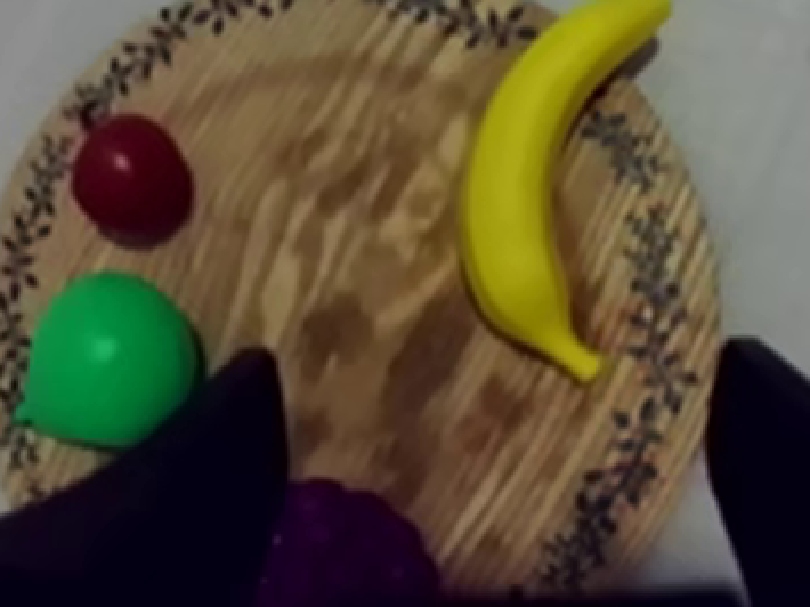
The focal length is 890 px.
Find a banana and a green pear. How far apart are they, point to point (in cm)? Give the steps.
Banana: pixel (532, 192), depth ≈ 32.4 cm
Green pear: pixel (106, 361), depth ≈ 30.9 cm
Gap in the image plane ≈ 17.3 cm
Depth gap = 32.4 − 30.9 = 1.5 cm
Straight-line distance = √(gap in the image plane² + depth gap²) = √(17.3² + 1.5²) = 17.4 cm
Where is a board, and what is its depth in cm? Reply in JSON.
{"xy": [336, 170], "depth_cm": 37.4}
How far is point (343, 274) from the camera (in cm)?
36.1
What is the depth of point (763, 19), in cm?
38.2
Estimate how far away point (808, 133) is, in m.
0.361
